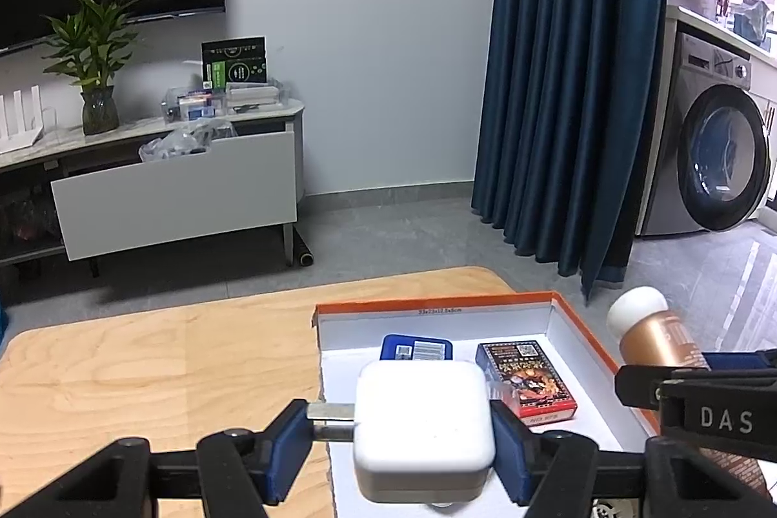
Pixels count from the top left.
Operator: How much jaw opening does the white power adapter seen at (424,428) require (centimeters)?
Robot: approximately 3.9 centimeters
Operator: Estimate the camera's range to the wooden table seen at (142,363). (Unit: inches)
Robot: approximately 15.7 inches
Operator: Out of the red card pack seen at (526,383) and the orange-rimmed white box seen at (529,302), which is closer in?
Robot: the red card pack
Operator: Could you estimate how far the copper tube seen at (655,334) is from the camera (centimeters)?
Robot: approximately 19.3 centimeters
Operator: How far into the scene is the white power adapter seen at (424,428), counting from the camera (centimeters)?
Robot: approximately 12.9 centimeters
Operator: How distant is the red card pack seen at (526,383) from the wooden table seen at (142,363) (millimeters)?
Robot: approximately 342 millimeters
